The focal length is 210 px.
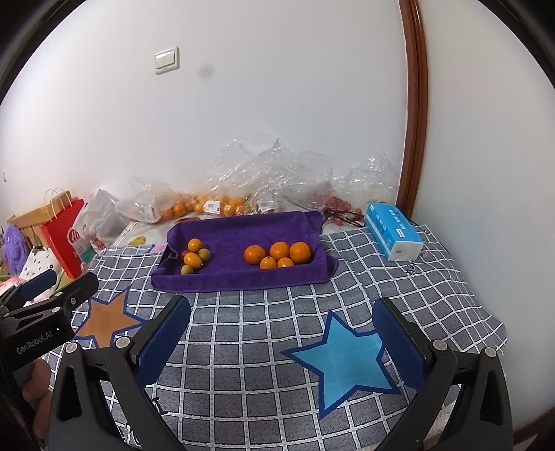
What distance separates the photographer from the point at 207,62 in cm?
45.2

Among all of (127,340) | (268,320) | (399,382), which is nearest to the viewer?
(127,340)

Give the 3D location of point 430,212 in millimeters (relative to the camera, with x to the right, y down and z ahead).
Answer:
(480, -76, 566)

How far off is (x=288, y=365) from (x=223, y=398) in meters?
0.099

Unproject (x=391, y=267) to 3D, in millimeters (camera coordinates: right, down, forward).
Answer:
(230, 65, 403)

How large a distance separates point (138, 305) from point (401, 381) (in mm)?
462

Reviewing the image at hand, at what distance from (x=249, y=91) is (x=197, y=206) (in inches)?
15.19

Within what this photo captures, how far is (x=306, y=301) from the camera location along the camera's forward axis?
0.346 meters

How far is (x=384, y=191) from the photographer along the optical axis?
0.620 m

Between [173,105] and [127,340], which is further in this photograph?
[173,105]

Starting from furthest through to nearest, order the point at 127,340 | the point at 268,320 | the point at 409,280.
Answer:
1. the point at 409,280
2. the point at 268,320
3. the point at 127,340

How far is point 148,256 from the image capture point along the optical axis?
0.449 meters

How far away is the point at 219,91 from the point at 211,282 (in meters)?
0.535

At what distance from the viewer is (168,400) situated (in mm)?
191

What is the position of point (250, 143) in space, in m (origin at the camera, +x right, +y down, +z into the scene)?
(-0.096, -0.282, 0.604)

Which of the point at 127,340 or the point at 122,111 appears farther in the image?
the point at 122,111

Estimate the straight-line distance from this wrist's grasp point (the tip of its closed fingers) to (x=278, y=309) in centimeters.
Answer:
22.4

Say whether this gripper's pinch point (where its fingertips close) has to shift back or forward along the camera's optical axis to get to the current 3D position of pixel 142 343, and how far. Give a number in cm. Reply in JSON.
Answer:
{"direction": "back", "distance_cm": 6.7}

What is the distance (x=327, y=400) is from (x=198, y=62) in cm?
83.0

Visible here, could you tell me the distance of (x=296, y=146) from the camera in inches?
24.16

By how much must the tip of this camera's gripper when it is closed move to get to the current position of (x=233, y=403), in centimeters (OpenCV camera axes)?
(-6.1, 17.4, 7.4)

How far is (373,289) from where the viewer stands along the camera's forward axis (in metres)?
0.352

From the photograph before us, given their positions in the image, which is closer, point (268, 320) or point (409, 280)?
point (268, 320)

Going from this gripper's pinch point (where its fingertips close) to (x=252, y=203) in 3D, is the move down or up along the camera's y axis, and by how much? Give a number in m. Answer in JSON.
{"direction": "up", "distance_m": 0.126}

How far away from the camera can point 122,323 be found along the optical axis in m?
0.285

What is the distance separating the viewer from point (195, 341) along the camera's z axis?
0.909ft

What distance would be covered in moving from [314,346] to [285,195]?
0.386 meters
